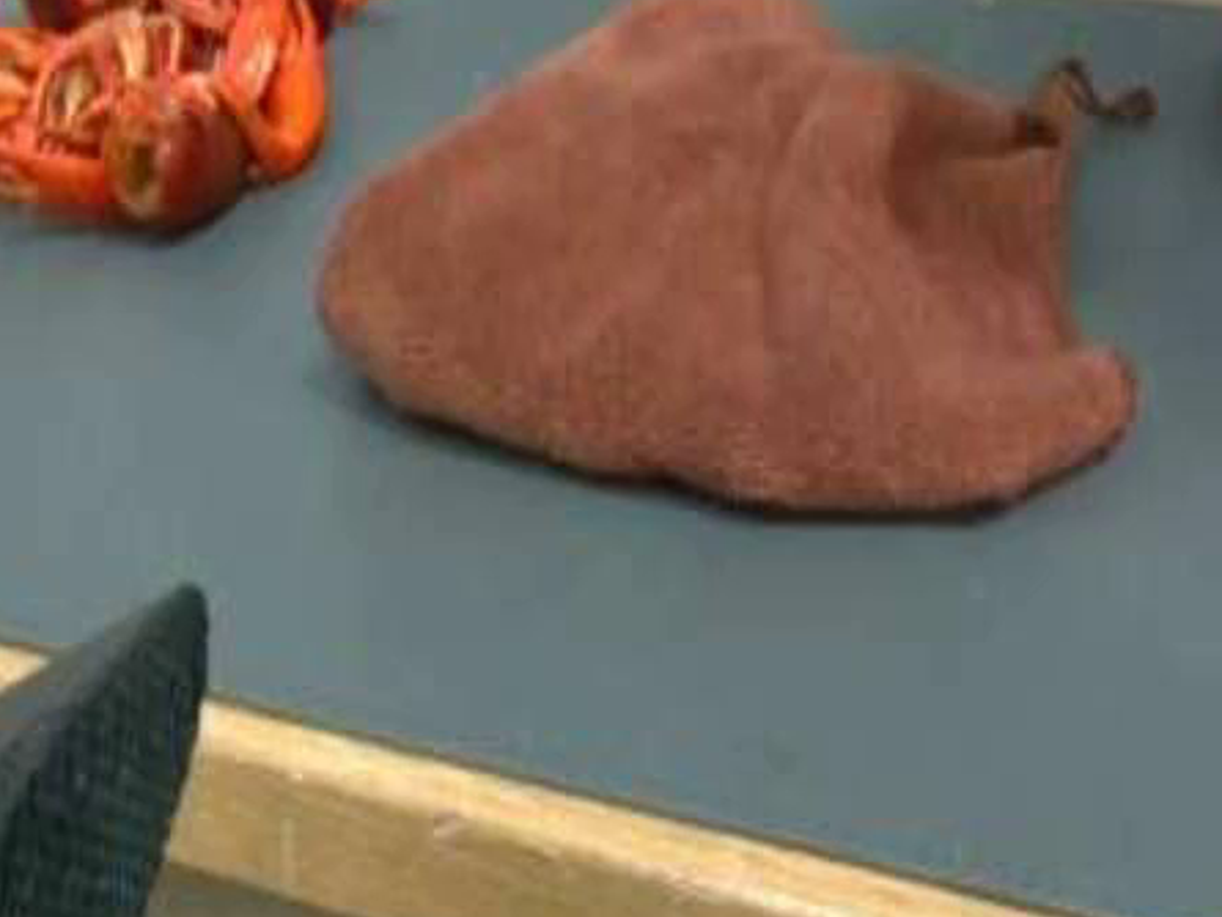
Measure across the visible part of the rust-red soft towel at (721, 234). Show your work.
True size ≈ 15.2 cm
Edge pixels: (391, 168), (1067, 304)
Apparent size = √((1067 − 391)² + (304 − 168)²) = 690 px
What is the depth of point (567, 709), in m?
0.215
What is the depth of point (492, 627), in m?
0.229
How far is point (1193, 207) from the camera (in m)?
0.361
